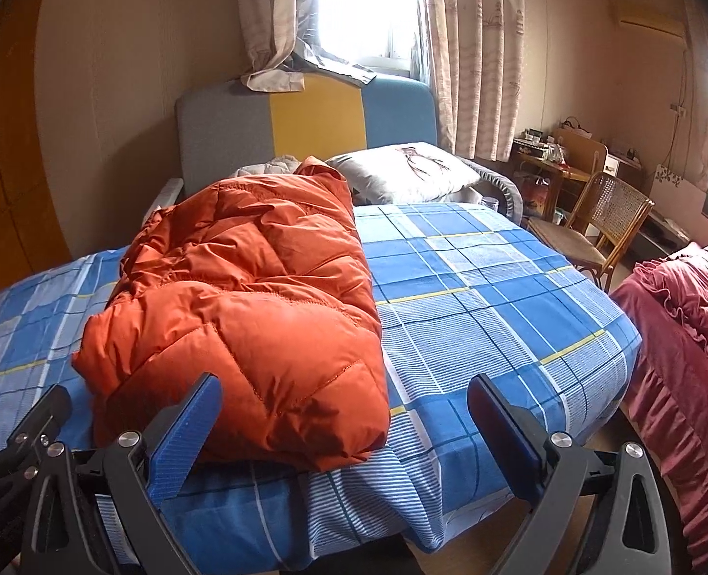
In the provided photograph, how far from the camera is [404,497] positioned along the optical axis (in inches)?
7.95

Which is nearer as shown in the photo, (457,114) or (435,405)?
(435,405)

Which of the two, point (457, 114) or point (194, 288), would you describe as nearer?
point (194, 288)

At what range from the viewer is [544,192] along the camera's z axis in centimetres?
154.0

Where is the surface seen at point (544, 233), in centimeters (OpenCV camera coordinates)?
(82.2, -23.4, 111.2)

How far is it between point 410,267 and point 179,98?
1.140m

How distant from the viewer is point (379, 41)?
47.97 inches

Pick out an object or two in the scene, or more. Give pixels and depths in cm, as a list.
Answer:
- bed (492, 308): 40.3 cm

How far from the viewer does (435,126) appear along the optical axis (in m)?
1.264

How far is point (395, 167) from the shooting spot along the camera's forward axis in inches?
36.12

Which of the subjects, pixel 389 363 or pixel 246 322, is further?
pixel 389 363

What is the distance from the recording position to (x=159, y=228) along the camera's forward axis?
0.745ft

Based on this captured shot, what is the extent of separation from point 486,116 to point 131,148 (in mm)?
1856

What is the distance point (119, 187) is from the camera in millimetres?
1151

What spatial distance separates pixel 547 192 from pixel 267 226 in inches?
72.79

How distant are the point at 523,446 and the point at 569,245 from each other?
1.358m

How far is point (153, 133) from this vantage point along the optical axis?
109.3cm

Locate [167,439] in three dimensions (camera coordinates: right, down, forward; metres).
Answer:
(-0.052, 0.043, 0.065)
